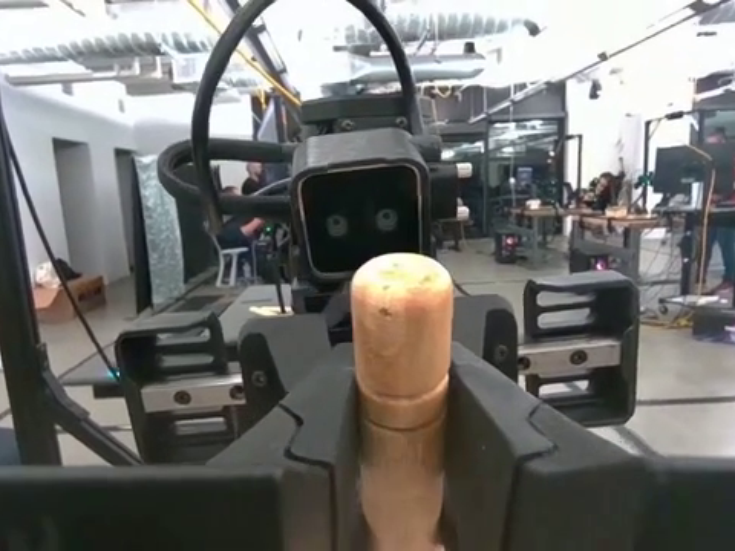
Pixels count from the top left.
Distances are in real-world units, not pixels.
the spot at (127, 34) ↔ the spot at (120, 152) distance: 1.70m.
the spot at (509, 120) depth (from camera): 6.26m.
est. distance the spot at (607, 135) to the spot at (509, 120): 1.15m.
